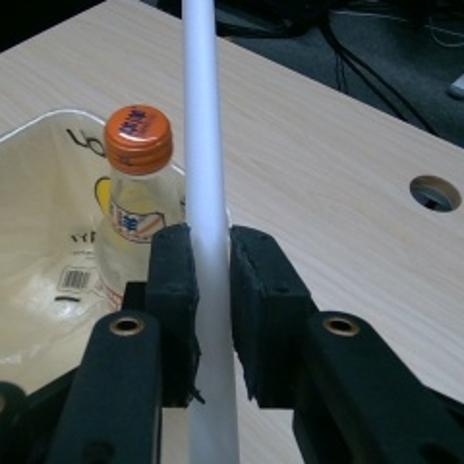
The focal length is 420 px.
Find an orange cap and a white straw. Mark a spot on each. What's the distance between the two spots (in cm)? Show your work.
Orange cap: pixel (138, 126), depth ≈ 16.7 cm
White straw: pixel (215, 383), depth ≈ 9.0 cm
Difference in the image plane ≈ 7.8 cm
Depth difference = 16.7 − 9.0 = 7.7 cm
Distance = √(difference in the image plane² + depth difference²) = √(7.8² + 7.7²) = 11.0 cm
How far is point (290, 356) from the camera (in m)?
0.08
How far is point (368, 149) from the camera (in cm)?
46.0
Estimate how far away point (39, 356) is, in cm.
32.4
